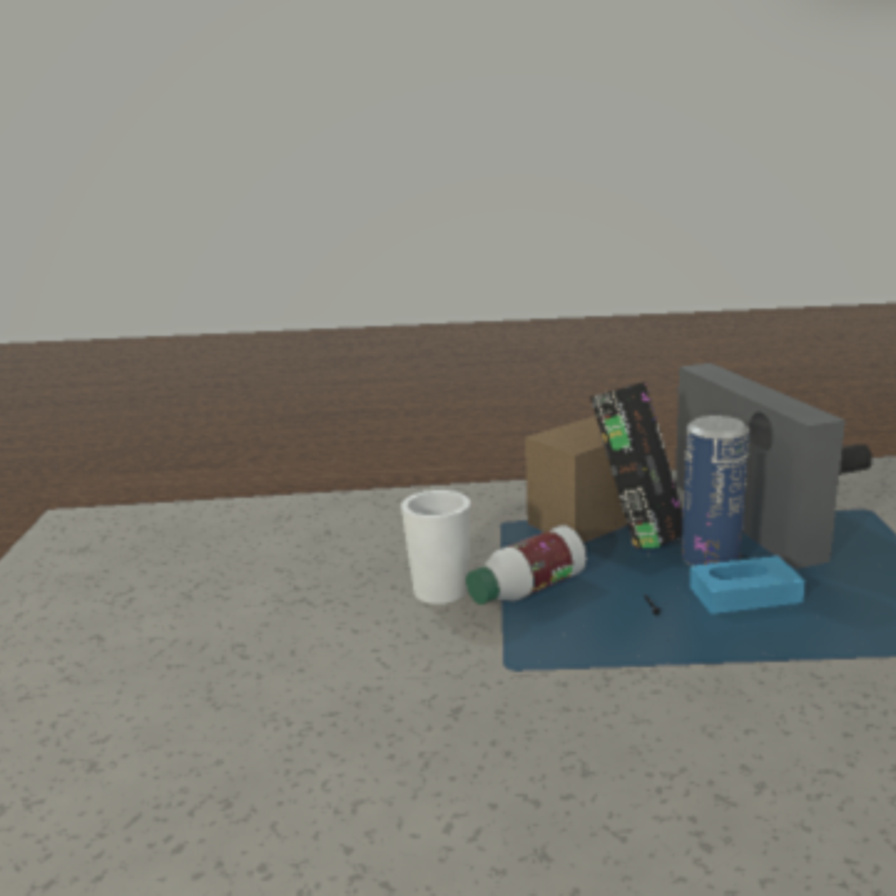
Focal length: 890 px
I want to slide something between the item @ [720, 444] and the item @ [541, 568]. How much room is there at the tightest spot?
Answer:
10 centimeters
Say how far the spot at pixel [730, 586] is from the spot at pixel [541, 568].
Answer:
16 centimeters
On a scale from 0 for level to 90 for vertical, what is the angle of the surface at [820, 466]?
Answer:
90 degrees
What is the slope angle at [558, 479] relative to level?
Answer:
90 degrees
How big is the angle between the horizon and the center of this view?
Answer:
20 degrees
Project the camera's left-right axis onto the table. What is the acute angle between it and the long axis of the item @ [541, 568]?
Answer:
36 degrees
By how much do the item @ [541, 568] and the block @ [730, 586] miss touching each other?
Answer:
9 centimeters
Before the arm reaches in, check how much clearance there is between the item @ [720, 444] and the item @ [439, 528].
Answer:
20 centimeters
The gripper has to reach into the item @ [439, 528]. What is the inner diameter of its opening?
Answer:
5 centimeters
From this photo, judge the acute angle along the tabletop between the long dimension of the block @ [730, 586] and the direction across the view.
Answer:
7 degrees
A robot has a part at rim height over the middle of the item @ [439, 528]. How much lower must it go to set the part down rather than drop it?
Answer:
8 centimeters
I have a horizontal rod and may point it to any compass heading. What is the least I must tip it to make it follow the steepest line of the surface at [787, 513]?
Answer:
89 degrees
